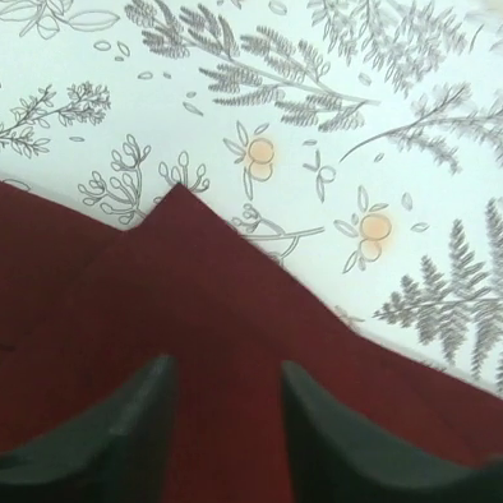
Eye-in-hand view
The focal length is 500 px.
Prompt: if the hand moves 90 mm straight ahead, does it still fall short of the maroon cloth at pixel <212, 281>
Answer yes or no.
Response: no

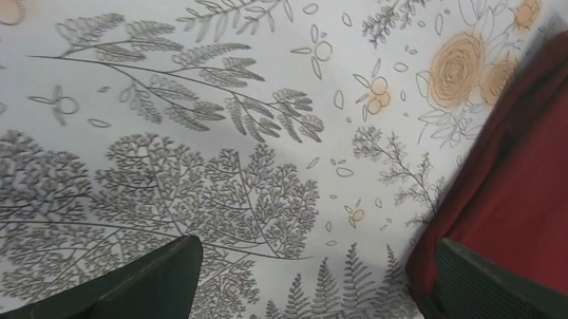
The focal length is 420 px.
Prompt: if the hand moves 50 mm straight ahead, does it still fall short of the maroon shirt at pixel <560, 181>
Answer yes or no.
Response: yes

